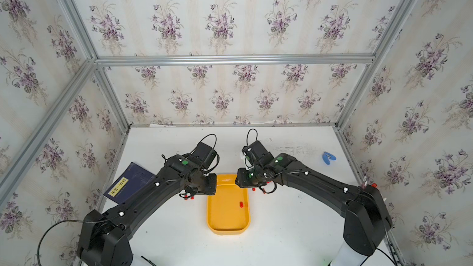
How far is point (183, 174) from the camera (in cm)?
54.8
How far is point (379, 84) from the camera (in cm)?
98.1
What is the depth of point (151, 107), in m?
1.174
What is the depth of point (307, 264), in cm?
80.6
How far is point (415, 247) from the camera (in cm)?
80.6
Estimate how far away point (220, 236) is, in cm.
85.6
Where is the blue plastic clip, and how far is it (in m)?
(327, 156), 1.083 m
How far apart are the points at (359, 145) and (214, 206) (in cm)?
77.9
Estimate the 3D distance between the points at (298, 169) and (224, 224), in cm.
43.2
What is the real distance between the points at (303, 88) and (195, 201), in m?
0.746
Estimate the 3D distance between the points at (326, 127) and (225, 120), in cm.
56.8
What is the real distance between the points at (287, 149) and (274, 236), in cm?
44.8
